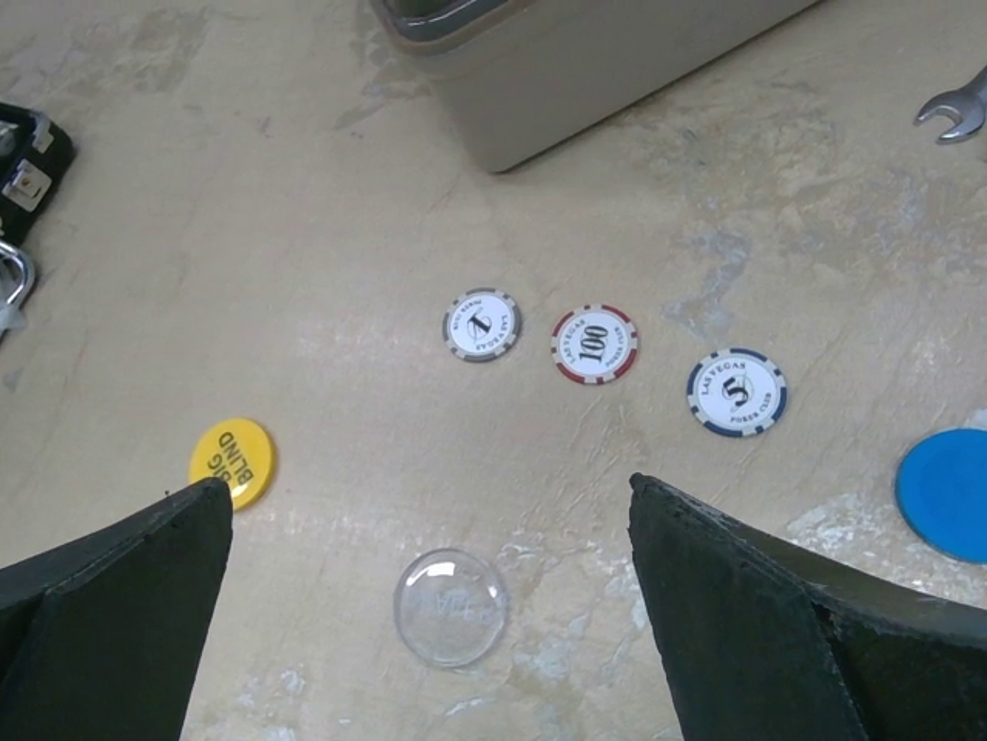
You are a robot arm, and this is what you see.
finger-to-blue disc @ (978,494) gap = 0.227 metres
